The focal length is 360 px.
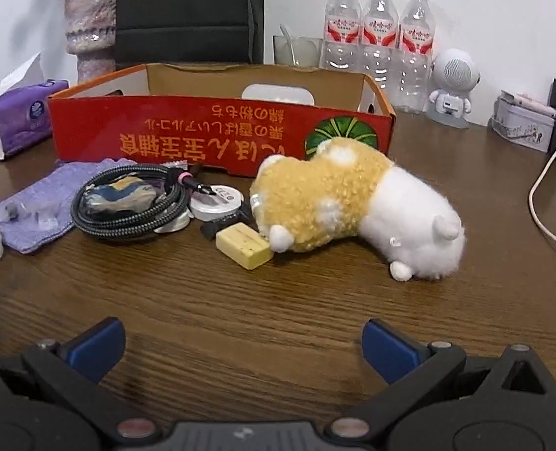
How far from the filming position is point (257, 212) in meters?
0.213

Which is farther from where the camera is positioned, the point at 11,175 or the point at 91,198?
the point at 11,175

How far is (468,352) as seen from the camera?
0.553 ft

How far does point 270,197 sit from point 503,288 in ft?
0.559

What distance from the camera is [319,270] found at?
0.720ft

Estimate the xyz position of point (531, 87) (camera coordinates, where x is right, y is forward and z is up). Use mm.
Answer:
(492, 536, 265)

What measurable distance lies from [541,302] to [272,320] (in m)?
0.188

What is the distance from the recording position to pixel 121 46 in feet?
1.827

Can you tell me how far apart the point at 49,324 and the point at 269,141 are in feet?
0.699

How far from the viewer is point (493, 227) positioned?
280mm

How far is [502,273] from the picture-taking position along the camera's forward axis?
8.91 inches

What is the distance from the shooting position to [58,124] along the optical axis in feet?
1.053

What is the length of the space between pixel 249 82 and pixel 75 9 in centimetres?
40.4

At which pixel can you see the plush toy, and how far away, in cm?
(356, 207), 21.8 cm

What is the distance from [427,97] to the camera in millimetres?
584

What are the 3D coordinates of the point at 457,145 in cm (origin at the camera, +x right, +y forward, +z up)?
(25.7, 46.4, 11.4)

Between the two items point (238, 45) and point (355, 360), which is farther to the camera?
point (238, 45)

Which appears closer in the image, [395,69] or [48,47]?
[395,69]
